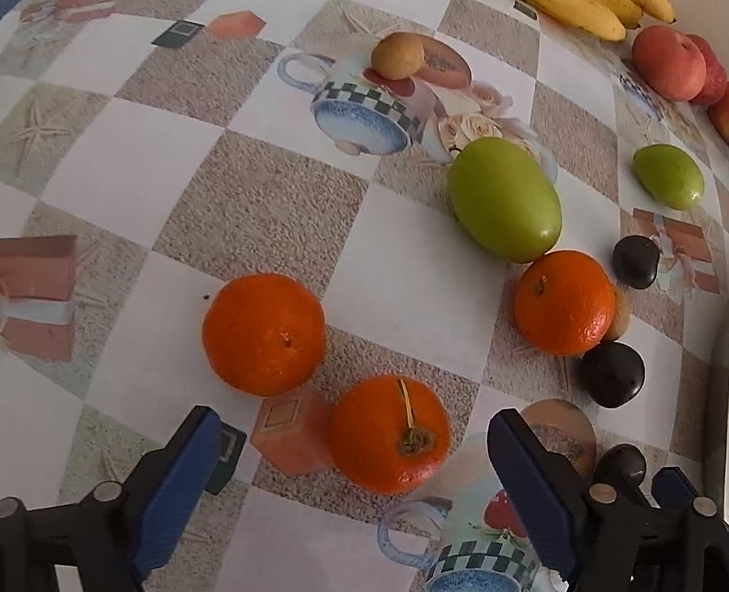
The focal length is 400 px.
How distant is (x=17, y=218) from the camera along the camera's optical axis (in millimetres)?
118

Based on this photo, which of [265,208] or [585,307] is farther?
[265,208]

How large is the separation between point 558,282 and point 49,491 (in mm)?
198

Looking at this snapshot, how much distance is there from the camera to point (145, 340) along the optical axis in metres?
0.121

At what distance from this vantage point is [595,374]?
13.8cm

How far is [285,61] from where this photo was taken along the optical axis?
0.165 m

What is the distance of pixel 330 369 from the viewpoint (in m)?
0.133

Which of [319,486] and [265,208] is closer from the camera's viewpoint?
[319,486]

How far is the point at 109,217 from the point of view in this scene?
129 millimetres

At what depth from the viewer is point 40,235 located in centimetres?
12.0

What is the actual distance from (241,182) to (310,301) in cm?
6.4

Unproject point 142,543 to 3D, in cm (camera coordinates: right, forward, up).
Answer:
(-4.0, 5.4, -4.5)

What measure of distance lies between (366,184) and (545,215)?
7.1 centimetres

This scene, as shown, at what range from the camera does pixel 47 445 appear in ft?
0.333

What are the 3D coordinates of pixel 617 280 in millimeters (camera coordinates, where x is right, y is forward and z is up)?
(129, 172, 8)

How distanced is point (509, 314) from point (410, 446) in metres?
0.077

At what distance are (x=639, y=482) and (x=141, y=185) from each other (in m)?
0.242

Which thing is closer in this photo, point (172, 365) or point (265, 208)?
point (172, 365)

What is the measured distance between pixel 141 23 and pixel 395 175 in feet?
0.562

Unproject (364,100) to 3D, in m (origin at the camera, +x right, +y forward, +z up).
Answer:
(0.001, 0.166, 0.090)

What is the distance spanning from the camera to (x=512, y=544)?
12.6cm
